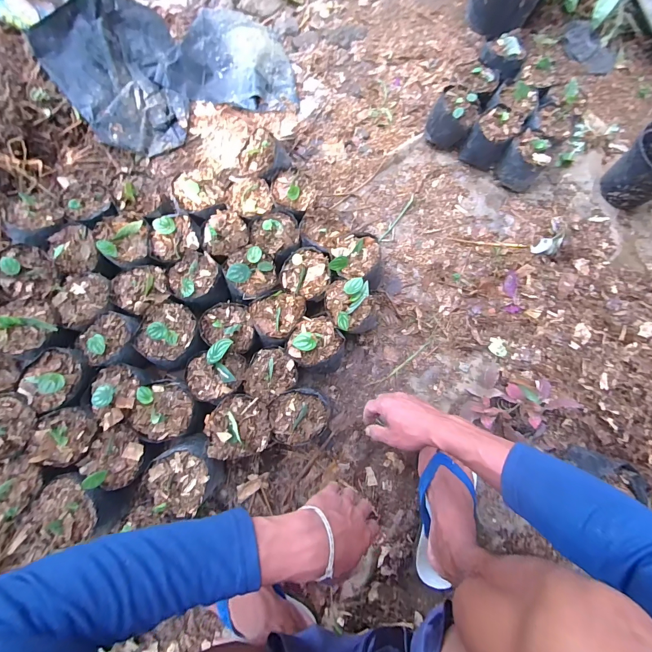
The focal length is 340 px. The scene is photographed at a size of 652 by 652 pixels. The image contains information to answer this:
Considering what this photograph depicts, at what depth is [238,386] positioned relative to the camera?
0.594 meters

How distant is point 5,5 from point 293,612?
1.251 meters

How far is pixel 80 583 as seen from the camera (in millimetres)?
271

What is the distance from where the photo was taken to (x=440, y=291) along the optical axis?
0.723 metres

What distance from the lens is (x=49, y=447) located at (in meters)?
0.558

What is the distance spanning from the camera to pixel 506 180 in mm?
762

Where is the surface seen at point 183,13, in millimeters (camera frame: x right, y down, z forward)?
(-369, -818, 864)

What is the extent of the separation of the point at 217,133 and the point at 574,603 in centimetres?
93.8

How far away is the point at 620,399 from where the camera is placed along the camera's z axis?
0.584 metres

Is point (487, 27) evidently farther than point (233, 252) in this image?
Yes

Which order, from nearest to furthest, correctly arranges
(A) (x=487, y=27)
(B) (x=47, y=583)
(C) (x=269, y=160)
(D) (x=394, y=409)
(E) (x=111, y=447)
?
(B) (x=47, y=583), (D) (x=394, y=409), (E) (x=111, y=447), (C) (x=269, y=160), (A) (x=487, y=27)

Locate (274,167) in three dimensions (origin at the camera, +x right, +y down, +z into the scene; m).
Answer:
(-0.101, -0.319, 0.669)

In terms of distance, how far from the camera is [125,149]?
0.759m

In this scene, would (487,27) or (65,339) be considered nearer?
(65,339)

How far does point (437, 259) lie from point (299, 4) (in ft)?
2.655

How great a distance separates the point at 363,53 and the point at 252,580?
111.0 cm

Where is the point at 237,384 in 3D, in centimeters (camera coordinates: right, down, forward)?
(-14.9, 9.6, 59.4)

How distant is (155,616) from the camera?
11.45 inches

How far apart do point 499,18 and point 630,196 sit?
543 mm

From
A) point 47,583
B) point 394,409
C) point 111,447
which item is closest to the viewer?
point 47,583

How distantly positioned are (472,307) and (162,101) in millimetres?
826

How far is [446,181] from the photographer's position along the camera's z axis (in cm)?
78.7

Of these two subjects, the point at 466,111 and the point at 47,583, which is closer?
the point at 47,583
